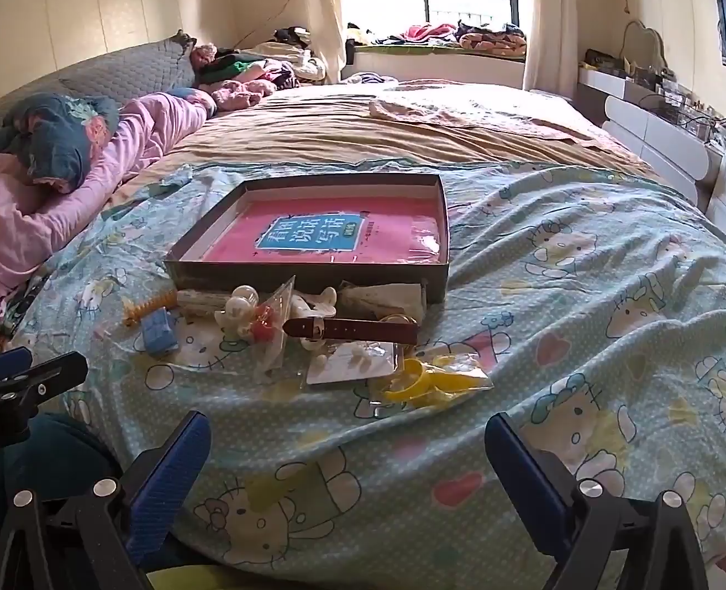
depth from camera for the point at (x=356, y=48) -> About 2.355 meters.
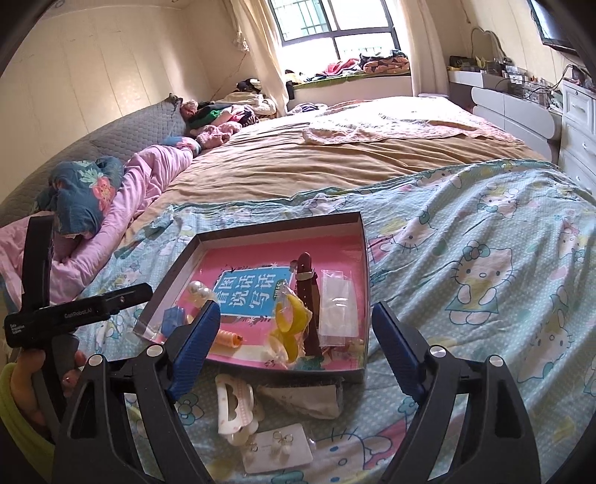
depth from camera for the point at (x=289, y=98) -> About 2.336 meters.
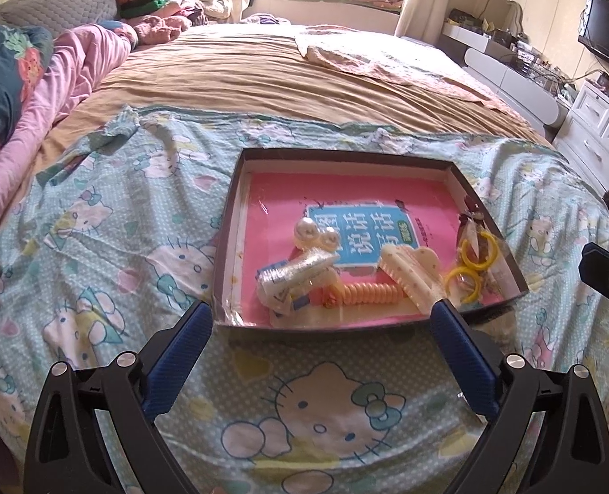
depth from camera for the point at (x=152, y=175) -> About 0.325 meters.
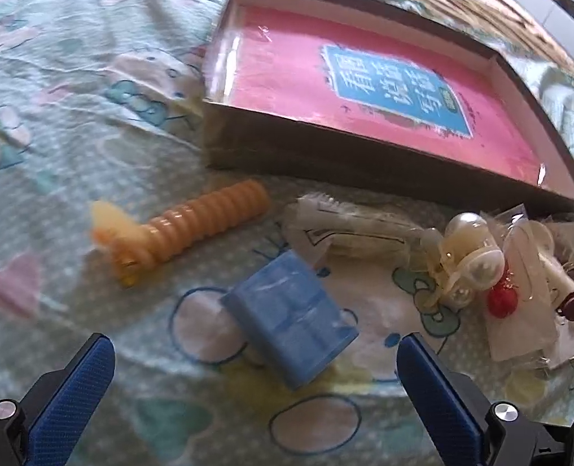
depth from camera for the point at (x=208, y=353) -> About 0.125 meters.
